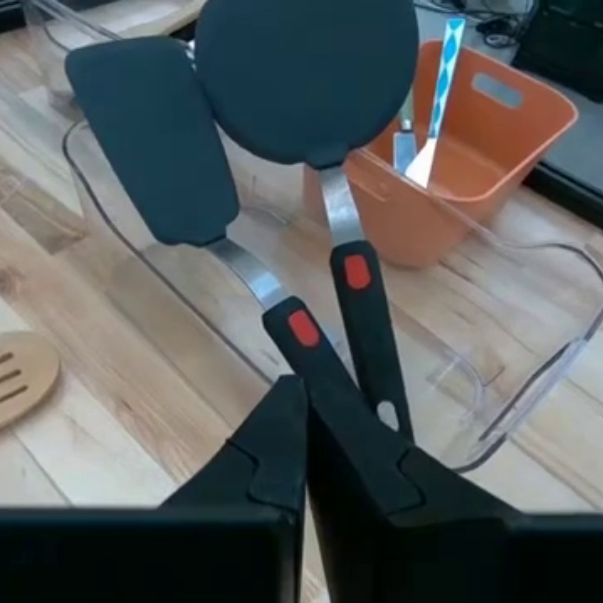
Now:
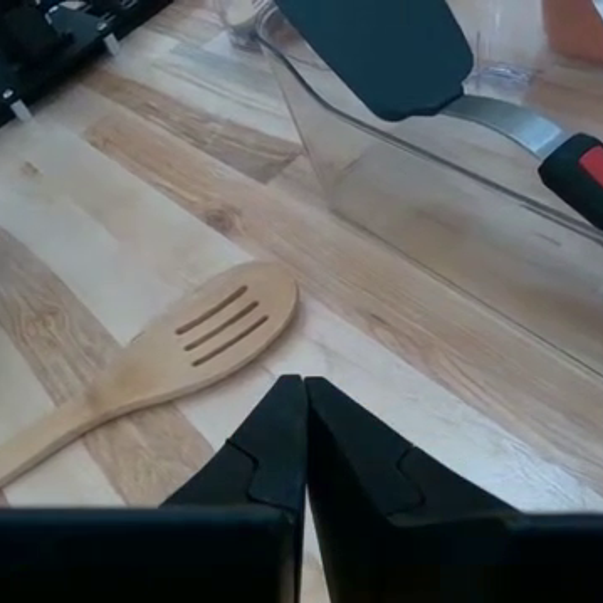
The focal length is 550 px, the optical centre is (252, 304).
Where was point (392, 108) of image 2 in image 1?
[169, 234]
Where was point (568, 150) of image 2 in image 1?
[282, 308]
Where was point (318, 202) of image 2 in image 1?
[97, 285]
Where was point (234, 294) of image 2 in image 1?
out of view
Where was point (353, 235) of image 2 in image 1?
[121, 324]
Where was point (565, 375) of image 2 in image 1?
hidden
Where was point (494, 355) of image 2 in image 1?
[210, 449]
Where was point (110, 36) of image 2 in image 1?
out of view
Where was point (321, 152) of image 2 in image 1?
[110, 237]
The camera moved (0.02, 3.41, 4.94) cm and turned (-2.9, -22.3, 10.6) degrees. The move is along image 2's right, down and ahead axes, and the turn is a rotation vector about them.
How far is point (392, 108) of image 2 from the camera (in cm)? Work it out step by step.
Same point in image 1: (169, 234)
Lens distortion: small
Corrected for the turn = (169, 234) rotated by (2.9, 22.3, -10.6) degrees = (371, 201)
Shift in y = 201 - 108 = 93 px
Pixels from centre = 201 - 304 = -103 px
Depth = (focal length * move down - pixels from centre * move ahead) / shift = (550 * 3.41 - (-103) * 4.94) / 93 = (1875.5 - (-508.82)) / 93 = 2384.32 / 93 = 25.6 cm
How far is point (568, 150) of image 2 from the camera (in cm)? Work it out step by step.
Same point in image 1: (282, 308)
Lens distortion: small
Corrected for the turn = (282, 308) rotated by (2.9, 22.3, -10.6) degrees = (510, 251)
Shift in y = 251 - 150 = 101 px
Pixels from centre = 251 - 304 = -53 px
Depth = (focal length * move down - pixels from centre * move ahead) / shift = (550 * 3.41 - (-53) * 4.94) / 101 = (1875.5 - (-261.82)) / 101 = 2137.32 / 101 = 21.2 cm
